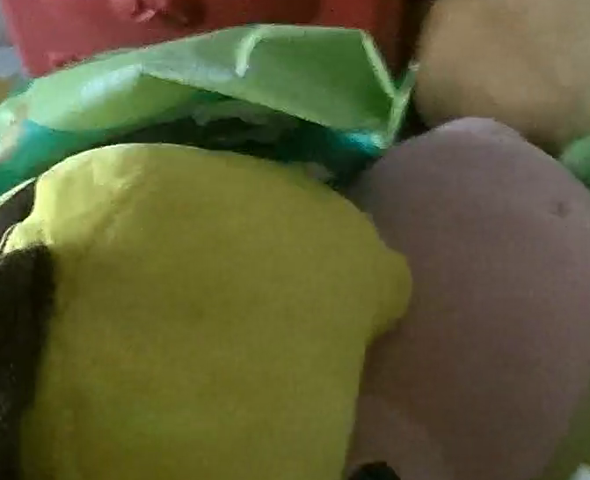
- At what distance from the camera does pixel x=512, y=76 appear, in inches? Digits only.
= 11.1
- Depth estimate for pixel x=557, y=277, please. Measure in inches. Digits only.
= 5.8
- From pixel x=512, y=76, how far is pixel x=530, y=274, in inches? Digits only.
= 6.9
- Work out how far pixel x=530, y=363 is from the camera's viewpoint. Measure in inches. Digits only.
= 5.6
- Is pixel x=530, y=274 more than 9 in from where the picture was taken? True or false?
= false
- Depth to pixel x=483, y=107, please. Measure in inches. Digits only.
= 11.7
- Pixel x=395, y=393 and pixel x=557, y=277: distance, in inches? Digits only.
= 2.3
